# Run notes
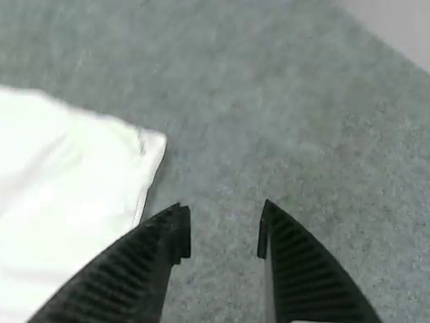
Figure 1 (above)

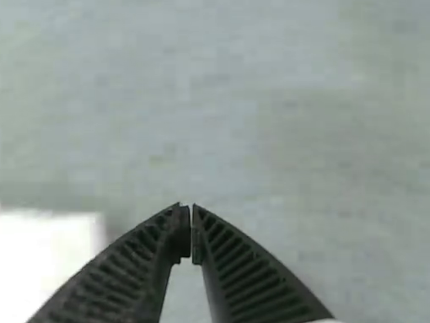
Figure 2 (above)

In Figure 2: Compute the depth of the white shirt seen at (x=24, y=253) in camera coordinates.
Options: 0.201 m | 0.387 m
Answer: 0.201 m
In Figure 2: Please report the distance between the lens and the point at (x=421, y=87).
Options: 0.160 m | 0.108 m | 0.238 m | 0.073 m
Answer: 0.238 m
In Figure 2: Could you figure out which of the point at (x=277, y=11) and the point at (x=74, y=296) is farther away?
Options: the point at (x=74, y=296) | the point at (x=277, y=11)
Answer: the point at (x=277, y=11)
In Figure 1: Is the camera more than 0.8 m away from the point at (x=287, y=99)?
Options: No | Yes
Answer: No
